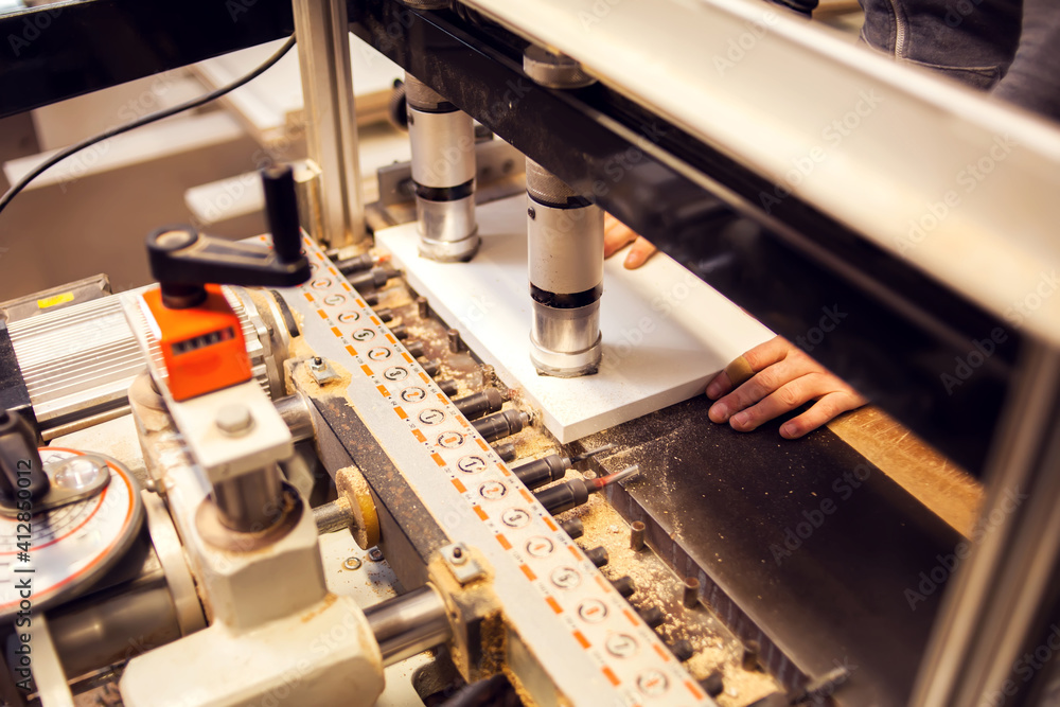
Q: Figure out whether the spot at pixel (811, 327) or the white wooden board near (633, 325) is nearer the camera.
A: the spot at pixel (811, 327)
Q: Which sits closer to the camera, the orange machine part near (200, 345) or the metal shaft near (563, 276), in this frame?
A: the orange machine part
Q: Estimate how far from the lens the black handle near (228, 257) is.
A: approx. 74.7 cm
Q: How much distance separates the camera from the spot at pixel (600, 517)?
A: approx. 99.8 cm
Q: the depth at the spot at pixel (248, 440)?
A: approx. 75.4 cm
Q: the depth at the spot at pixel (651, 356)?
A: approx. 108.9 cm
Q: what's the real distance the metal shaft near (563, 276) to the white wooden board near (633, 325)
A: approx. 12.7 cm
